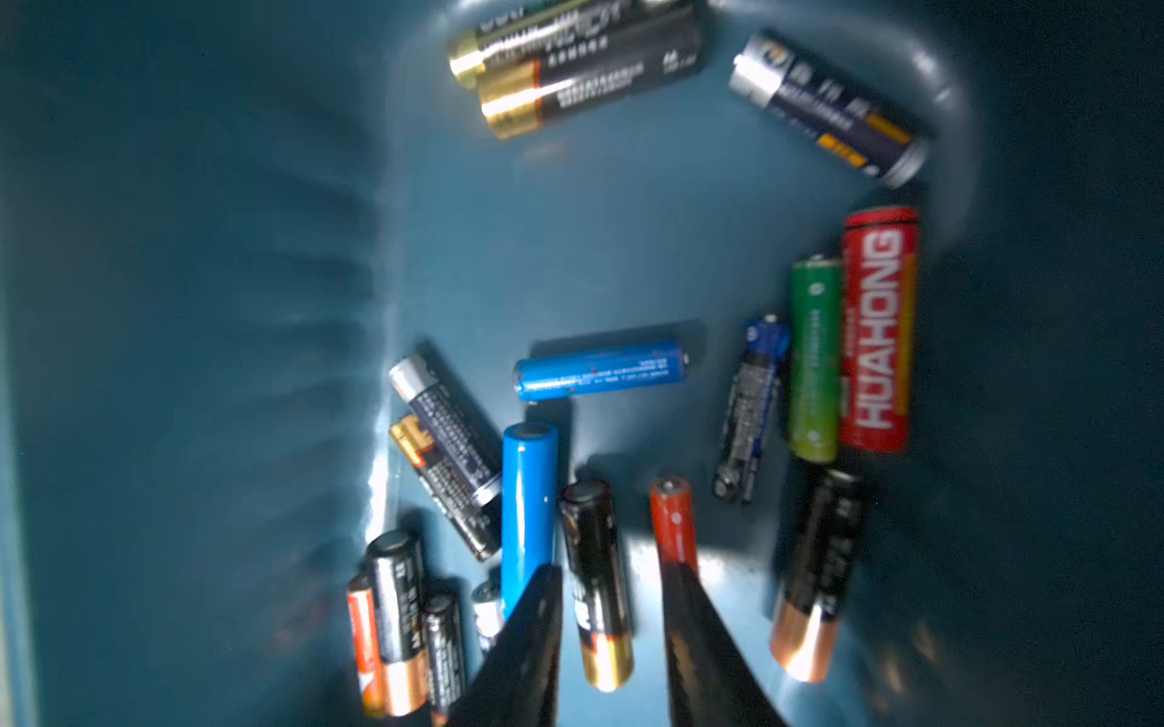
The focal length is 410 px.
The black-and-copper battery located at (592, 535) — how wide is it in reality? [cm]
1.4cm.
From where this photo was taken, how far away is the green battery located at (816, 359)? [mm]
93mm.
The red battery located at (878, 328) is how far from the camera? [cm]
8.7cm.
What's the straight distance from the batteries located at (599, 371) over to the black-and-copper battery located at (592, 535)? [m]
0.039m.
